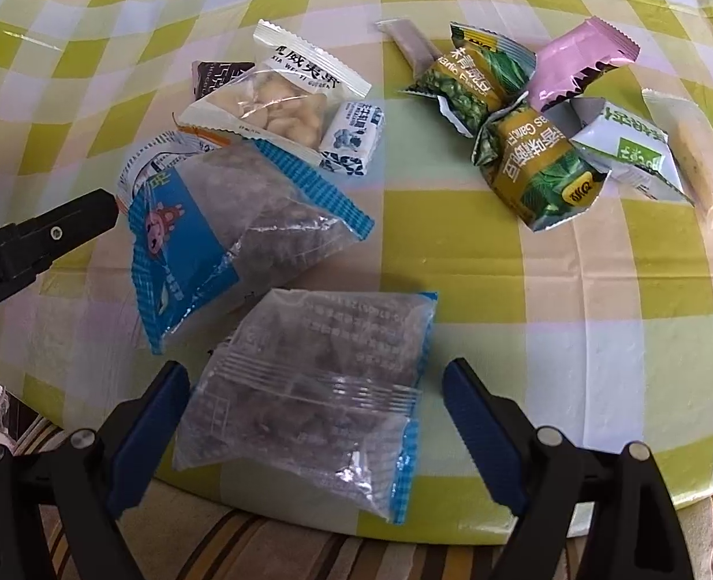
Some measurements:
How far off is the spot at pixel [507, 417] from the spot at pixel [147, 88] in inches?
12.1
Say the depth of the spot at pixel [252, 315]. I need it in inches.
3.9
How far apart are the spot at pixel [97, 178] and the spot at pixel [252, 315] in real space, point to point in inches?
7.7
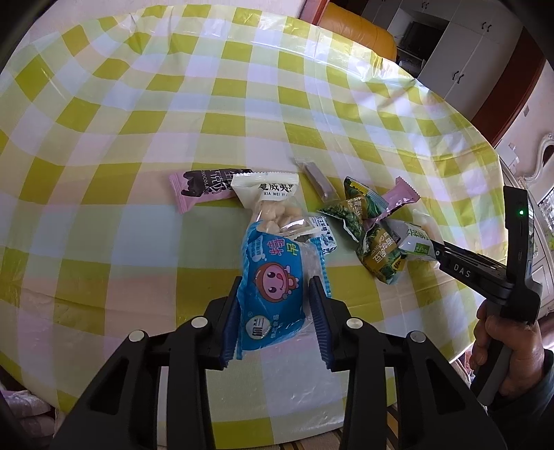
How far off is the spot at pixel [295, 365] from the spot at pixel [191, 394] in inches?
4.2
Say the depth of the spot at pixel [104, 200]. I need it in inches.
5.8
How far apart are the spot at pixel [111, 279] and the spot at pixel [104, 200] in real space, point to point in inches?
3.1
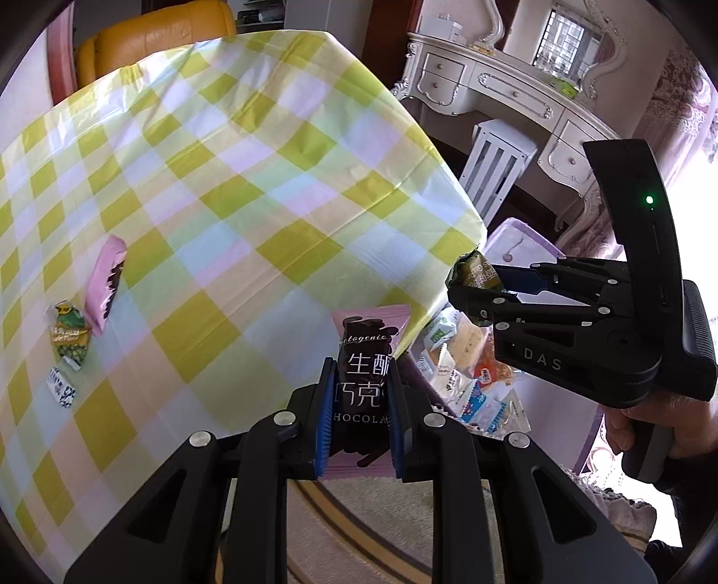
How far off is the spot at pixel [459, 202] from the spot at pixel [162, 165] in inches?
15.2
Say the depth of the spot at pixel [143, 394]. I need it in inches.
5.7
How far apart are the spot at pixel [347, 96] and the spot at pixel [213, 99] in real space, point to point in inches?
8.9
